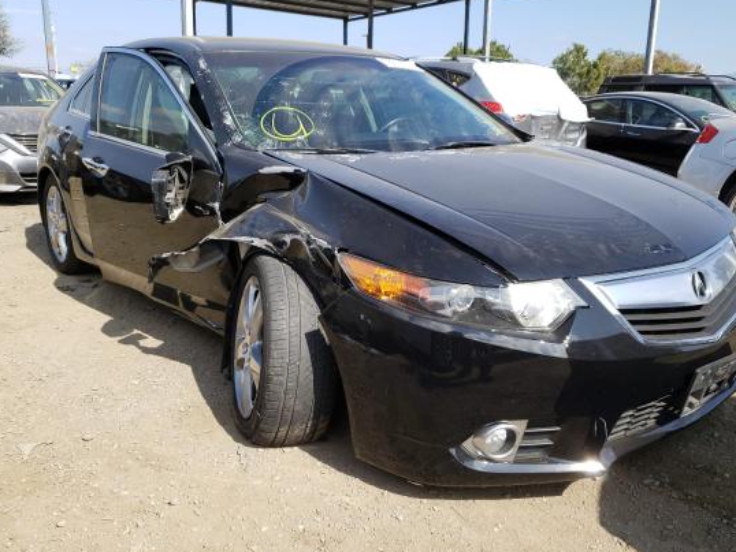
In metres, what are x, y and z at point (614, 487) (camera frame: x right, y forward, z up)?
(0.83, 2.35, -0.71)

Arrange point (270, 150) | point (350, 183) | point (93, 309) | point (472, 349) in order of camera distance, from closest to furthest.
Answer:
point (472, 349), point (350, 183), point (270, 150), point (93, 309)

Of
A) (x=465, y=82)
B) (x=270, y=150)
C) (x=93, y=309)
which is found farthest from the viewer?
(x=465, y=82)

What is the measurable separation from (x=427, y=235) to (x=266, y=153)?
998mm

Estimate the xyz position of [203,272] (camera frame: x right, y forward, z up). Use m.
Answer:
(-0.70, 3.02, 0.01)

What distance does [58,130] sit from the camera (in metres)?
4.64

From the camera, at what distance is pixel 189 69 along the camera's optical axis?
3227 mm

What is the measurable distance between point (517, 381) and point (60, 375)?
231cm

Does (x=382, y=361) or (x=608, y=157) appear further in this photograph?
(x=608, y=157)

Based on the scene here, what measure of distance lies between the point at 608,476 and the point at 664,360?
0.61 metres

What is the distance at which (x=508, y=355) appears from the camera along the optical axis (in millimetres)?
1920

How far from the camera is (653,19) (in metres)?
19.1

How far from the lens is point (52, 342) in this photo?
373cm

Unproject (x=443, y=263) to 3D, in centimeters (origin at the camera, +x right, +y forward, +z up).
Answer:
(22, 201, 4)

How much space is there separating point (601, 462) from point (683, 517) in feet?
1.26

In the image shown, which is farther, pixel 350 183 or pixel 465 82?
pixel 465 82

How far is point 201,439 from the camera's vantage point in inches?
106

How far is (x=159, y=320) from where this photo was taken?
4030mm

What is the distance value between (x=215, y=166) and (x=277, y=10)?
26.4 m

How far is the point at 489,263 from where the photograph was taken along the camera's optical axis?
1.98 metres

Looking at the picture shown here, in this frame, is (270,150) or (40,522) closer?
(40,522)

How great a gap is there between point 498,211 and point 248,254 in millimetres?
963

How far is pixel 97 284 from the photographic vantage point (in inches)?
187
